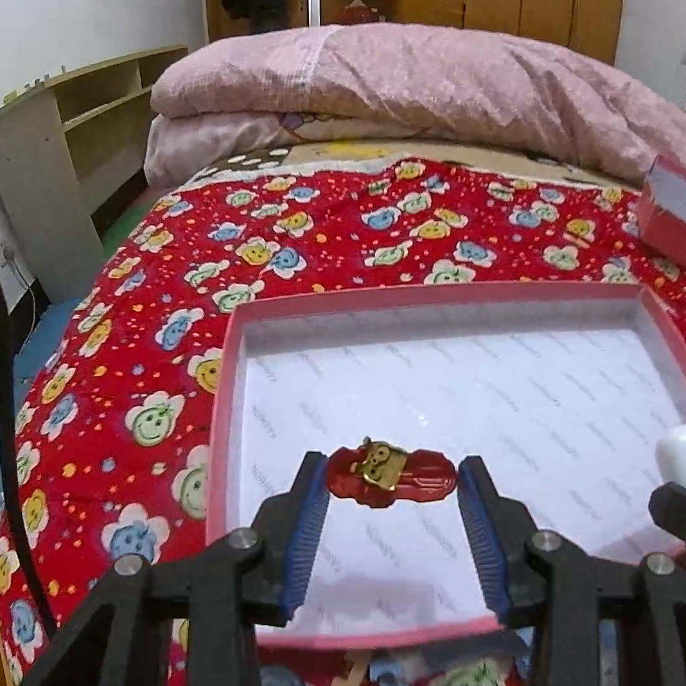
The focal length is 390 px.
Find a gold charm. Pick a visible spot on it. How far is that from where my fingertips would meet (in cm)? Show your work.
Where the fingertips would meet: pixel (389, 466), depth ≈ 13.1 cm
Gold charm: pixel (383, 465), depth ≈ 11.4 cm
Ahead = object depth − fingertip depth = 11.4 − 13.1 = -1.7 cm
Right of the fingertips ≈ -0.2 cm
Down from the fingertips ≈ -0.5 cm
Distance = √(ahead² + right² + down²) = √((-1.7)² + (-0.2)² + (-0.5)²) = 1.8 cm
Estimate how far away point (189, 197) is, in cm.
41.3
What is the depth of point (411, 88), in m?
0.527
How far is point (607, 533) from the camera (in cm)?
17.2
